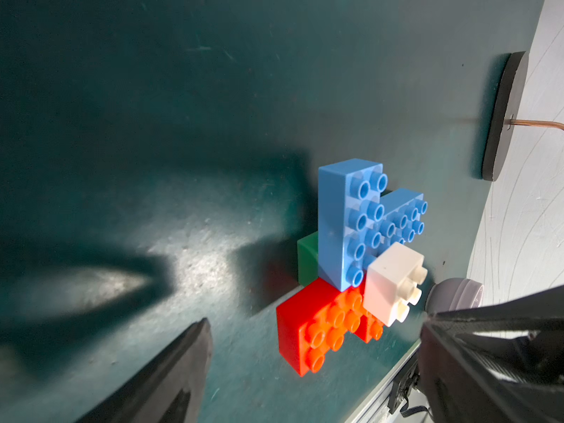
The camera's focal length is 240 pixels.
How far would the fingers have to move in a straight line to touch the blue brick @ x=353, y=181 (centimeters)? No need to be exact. 7 centimeters.
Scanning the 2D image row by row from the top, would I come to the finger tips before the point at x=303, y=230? No.
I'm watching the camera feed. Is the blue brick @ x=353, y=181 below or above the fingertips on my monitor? Above.
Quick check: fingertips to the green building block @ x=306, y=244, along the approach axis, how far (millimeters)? 57 millimeters.
